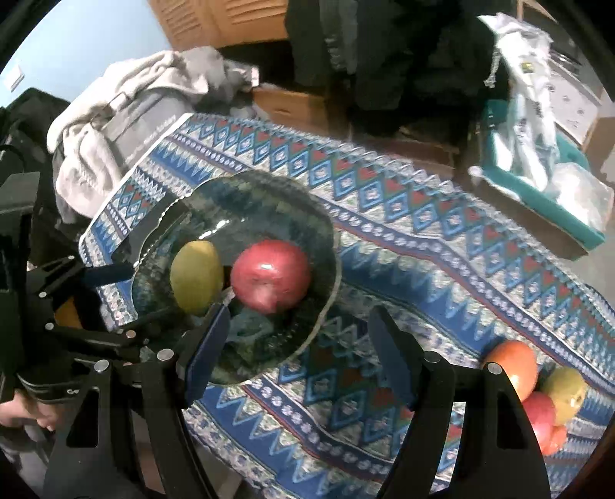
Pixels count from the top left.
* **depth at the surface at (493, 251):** 20 centimetres
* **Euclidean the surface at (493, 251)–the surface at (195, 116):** 58 centimetres
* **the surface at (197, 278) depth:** 23 centimetres
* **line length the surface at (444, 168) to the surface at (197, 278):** 62 centimetres
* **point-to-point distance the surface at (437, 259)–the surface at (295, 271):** 14 centimetres
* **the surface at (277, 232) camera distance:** 27 centimetres
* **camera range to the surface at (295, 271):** 20 centimetres
